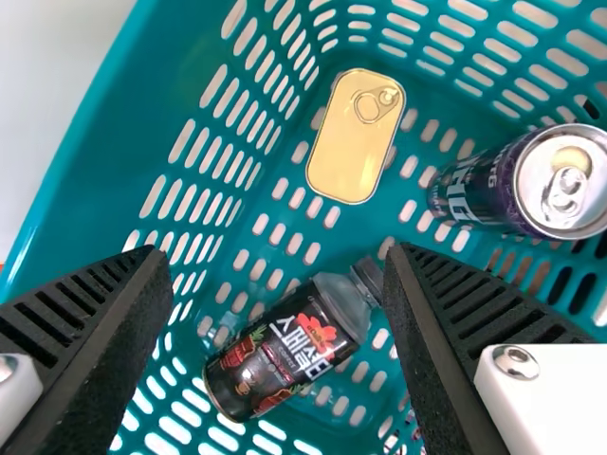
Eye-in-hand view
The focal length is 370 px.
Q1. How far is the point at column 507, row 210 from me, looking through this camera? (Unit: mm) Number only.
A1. 183

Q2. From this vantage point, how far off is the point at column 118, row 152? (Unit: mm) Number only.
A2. 155

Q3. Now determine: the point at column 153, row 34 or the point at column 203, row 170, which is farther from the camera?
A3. point at column 203, row 170

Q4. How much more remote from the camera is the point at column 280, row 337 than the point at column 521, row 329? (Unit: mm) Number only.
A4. 192

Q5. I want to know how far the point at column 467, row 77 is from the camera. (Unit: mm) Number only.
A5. 283

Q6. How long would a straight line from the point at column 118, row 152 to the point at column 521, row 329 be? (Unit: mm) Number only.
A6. 156

